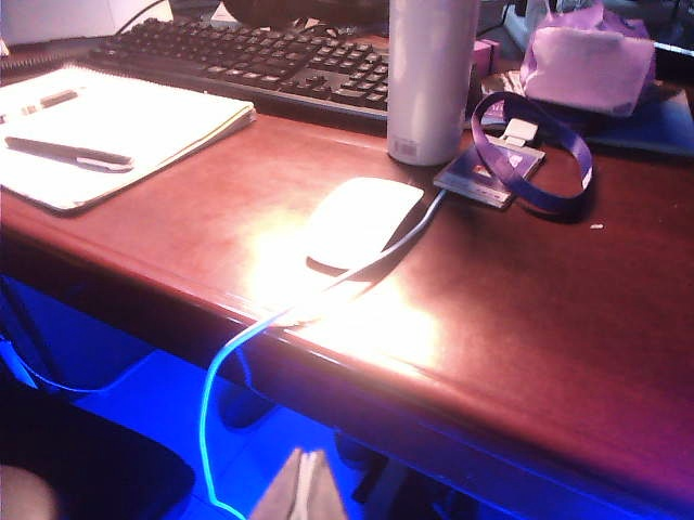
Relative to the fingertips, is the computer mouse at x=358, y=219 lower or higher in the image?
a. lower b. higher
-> b.
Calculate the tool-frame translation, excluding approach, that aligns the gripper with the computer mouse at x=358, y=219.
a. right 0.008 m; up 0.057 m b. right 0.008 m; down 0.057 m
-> b.
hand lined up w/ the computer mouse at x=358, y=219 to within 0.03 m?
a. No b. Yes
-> a.
